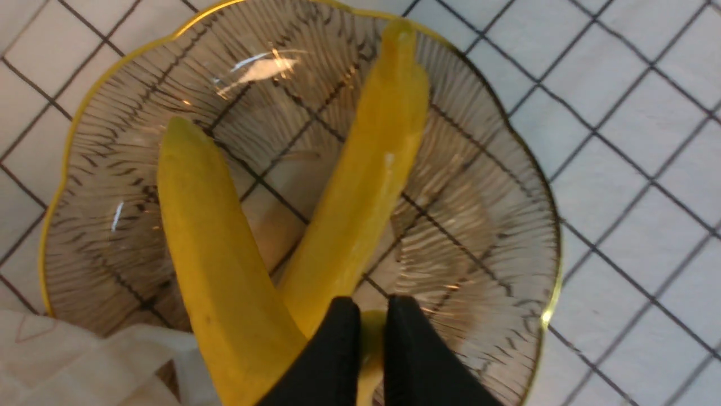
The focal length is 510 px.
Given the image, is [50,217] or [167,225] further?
[50,217]

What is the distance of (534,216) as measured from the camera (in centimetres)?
24.8

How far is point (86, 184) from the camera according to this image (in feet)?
0.854

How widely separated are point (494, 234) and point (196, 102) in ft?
0.567

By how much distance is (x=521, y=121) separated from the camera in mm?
282

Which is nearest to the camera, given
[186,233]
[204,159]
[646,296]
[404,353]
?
[404,353]

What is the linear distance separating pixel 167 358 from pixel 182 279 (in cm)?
6.6

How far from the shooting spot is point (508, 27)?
28.7 centimetres

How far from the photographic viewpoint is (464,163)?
0.268 m

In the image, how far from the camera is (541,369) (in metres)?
0.270

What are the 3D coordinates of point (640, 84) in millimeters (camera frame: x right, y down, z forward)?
(152, -68, 281)

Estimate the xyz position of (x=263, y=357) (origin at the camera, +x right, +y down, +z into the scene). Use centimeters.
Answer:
(-3.4, 5.0, 17.4)

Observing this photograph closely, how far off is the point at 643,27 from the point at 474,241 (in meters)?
0.153

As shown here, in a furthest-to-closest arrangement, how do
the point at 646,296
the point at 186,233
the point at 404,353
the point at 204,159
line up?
the point at 646,296, the point at 204,159, the point at 186,233, the point at 404,353

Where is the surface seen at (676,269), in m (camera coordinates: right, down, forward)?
(0.167, 0.032, 0.271)

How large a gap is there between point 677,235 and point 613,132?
2.54 inches

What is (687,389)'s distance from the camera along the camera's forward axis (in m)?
0.266

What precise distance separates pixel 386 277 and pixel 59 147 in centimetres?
20.0

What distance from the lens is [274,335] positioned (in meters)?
0.182

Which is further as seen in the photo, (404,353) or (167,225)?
(167,225)

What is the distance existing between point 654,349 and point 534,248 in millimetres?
91

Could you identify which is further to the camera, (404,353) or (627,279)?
(627,279)

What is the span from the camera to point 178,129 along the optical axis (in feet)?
0.810
